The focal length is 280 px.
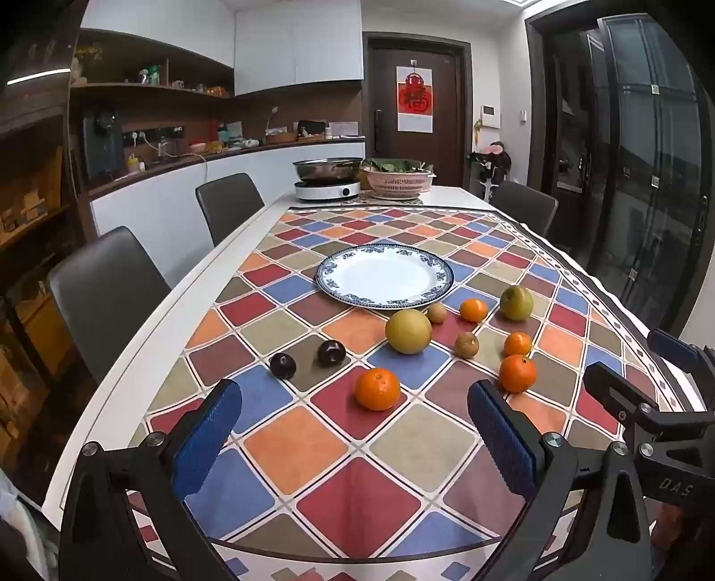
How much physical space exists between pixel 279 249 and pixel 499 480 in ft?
1.820

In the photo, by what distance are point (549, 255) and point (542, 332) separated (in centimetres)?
35.5

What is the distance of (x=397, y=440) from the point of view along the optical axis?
20.9 cm

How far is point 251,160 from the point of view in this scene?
1824 millimetres

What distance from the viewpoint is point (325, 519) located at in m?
0.152

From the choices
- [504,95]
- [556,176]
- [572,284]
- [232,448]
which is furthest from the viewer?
[504,95]

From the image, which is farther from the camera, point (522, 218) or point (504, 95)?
point (504, 95)

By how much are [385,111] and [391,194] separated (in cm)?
177.5

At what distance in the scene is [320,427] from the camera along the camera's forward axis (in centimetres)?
22.3

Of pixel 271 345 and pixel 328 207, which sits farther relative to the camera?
pixel 328 207

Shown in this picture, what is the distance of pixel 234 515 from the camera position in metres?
0.147

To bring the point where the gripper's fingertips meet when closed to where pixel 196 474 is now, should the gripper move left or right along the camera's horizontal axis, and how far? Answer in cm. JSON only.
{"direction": "left", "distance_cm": 4.9}

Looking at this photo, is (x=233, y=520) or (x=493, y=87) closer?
(x=233, y=520)

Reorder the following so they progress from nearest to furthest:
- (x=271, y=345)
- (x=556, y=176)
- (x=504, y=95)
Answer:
(x=271, y=345)
(x=556, y=176)
(x=504, y=95)

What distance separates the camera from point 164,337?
12.83 inches

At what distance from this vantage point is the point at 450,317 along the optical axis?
1.148ft

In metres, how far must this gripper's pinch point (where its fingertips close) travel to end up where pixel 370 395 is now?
0.103

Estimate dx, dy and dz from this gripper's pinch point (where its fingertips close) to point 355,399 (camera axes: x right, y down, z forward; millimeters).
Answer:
(1, 55, 118)

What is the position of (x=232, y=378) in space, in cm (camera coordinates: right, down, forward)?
(-13.2, 8.1, 26.9)

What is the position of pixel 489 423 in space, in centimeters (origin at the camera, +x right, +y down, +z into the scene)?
(5.1, 4.5, 8.7)

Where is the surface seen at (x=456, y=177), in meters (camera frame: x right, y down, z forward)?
(0.995, -1.234, 2.357)

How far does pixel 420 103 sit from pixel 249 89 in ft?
4.933

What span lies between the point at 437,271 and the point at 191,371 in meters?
0.389

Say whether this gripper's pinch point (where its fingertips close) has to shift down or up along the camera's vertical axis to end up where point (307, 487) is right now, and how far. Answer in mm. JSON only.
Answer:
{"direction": "down", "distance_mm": 106}

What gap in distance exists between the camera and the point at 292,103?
6.031 feet

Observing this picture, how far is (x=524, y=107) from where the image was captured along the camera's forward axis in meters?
1.414

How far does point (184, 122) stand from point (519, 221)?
2.194m
